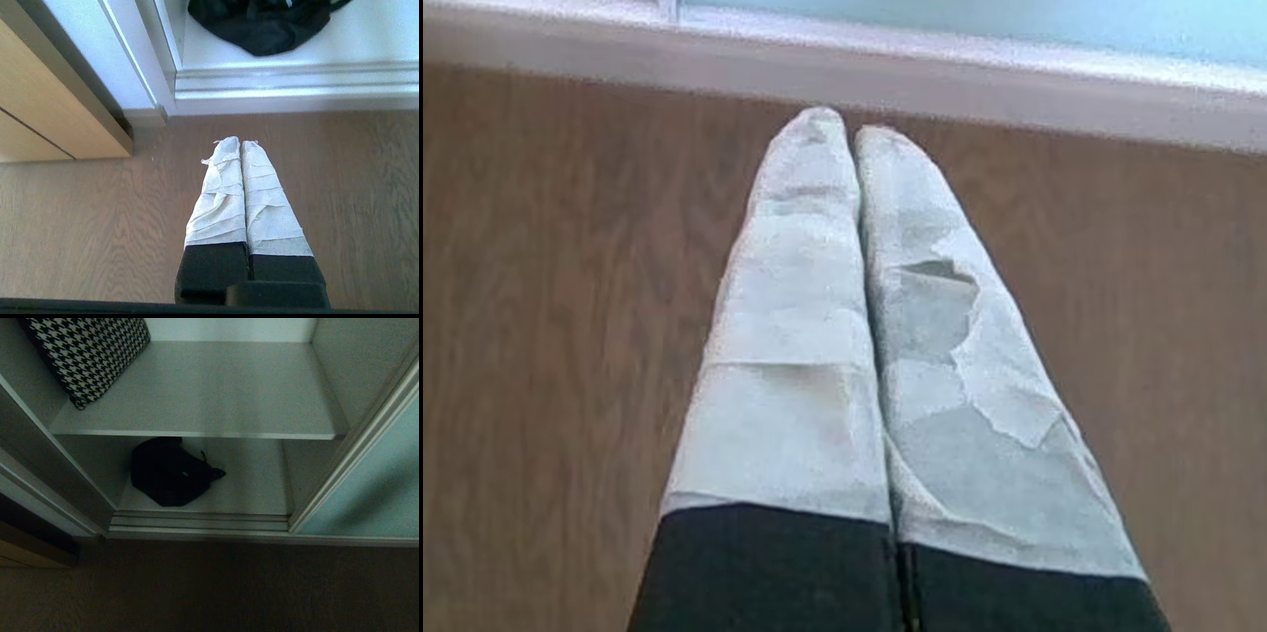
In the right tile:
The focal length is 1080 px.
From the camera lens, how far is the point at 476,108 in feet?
2.422

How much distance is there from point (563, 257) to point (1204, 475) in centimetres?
45.3

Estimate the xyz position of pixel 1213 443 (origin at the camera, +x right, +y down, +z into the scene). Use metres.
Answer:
(0.244, 0.083, 0.751)

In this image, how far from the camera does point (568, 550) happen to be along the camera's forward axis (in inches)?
26.49

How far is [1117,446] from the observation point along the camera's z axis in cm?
74.1

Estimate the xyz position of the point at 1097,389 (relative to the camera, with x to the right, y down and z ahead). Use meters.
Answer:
(0.168, 0.049, 0.748)

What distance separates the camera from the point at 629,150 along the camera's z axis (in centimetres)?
74.5

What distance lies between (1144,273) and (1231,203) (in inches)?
3.44

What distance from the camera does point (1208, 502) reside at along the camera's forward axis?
0.741m

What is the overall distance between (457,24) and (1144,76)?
464mm

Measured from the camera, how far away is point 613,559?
676mm

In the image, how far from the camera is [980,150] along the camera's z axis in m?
0.777

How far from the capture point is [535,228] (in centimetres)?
72.2

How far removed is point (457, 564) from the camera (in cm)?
66.0

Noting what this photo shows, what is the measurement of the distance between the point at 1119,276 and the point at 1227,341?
0.278 ft

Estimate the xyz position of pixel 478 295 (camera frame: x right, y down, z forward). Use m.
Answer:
(-0.248, -0.013, 0.705)

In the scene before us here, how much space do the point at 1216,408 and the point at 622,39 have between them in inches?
18.74

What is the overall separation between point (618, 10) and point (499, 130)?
0.420ft
